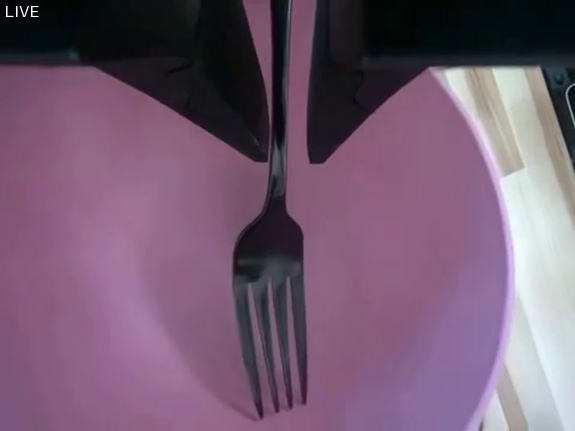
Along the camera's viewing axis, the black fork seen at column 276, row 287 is 13.0 centimetres out.
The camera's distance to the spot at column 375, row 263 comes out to 15.4 centimetres.
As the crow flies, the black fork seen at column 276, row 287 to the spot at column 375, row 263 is 4.6 centimetres.
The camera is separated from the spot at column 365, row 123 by 14.3 centimetres.
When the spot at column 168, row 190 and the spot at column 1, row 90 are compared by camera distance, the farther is the spot at column 168, row 190.
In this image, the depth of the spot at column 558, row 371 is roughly 23.7 centimetres.
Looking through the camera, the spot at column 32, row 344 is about 9.3 centimetres away.
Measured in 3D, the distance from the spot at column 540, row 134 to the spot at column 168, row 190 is 25.6 centimetres.
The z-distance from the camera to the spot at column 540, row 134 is 25.9 centimetres.
